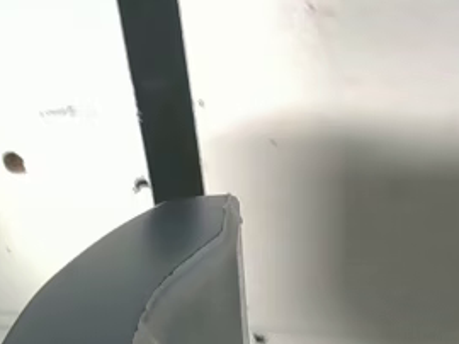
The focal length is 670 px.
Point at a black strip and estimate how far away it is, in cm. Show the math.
Location: (157, 60)
Opposite edges: (128, 64), (185, 56)
Apparent size = √((185 − 128)² + (64 − 56)²) = 58 px
True size ≈ 1.9 cm
Depth = focal length × true size / apparent size = 670 × 1.9 / 58 = 21.9 cm
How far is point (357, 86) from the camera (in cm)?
20.7
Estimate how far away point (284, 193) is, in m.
0.233
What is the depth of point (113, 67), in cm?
21.9
